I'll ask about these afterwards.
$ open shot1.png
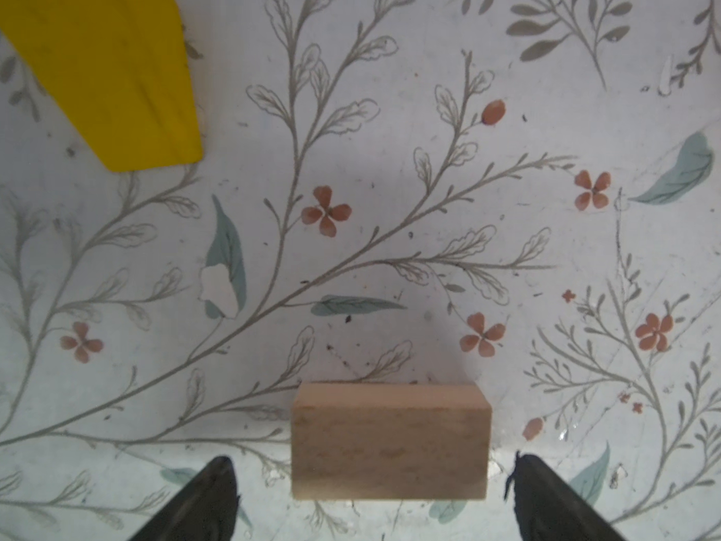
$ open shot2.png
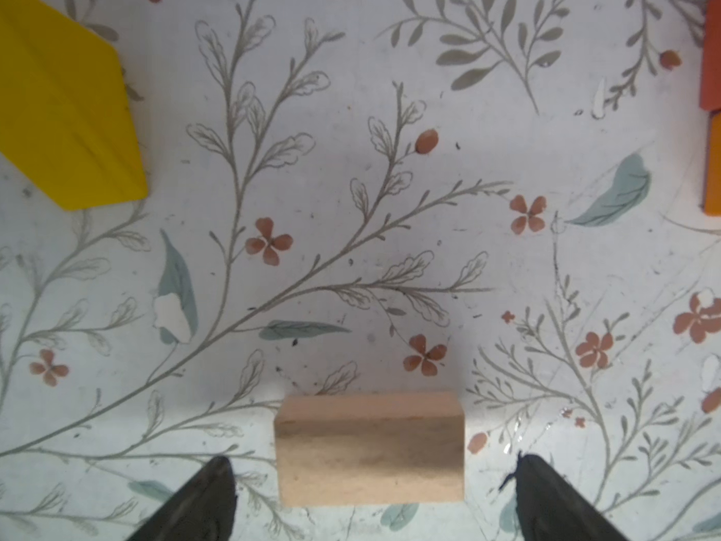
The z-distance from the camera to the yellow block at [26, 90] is 3.2 in.
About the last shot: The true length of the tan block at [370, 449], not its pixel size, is 2.3 in.
